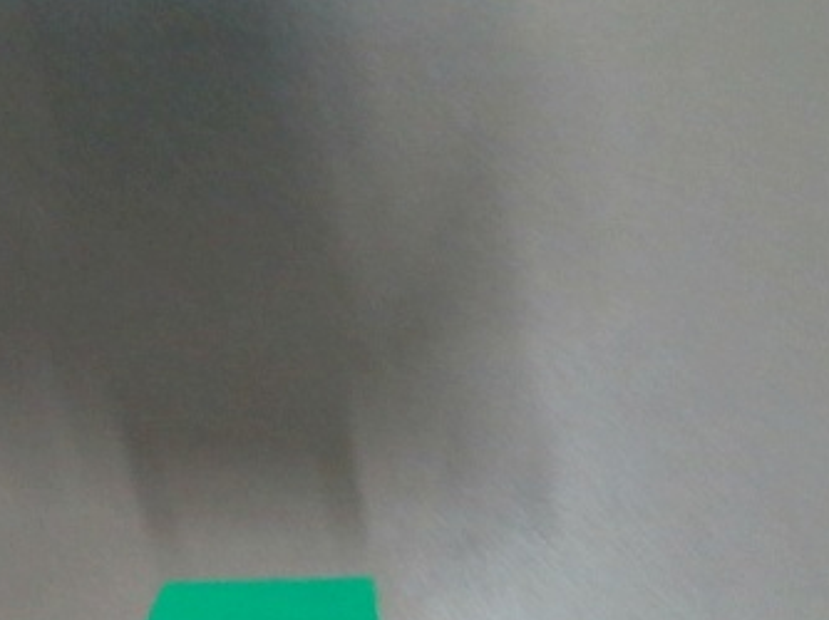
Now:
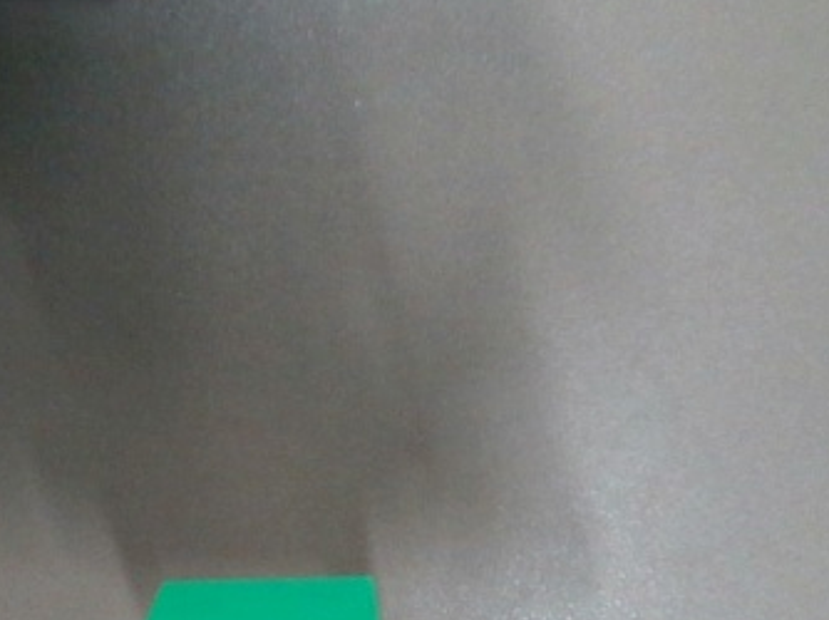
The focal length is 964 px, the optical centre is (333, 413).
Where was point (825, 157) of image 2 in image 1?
[807, 43]
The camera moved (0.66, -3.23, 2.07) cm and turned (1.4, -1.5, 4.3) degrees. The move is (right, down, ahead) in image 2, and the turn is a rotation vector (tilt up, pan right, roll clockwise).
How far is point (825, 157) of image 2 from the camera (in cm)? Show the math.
Match in image 1: (807, 43)
Lens distortion: small
Without the rotation = (807, 43) rotated by (-1.4, 1.5, -4.3) degrees = (806, 30)
Shift in y = 30 - 157 = -127 px
Pixels from centre = 30 - 413 = -383 px
Depth = (focal length * move down - pixels from centre * move ahead) / shift = (964 * (-3.23) - (-383) * 2.07) / (-127) = (-3113.72 - (-792.81)) / (-127) = -2320.91 / (-127) = 18.3 cm
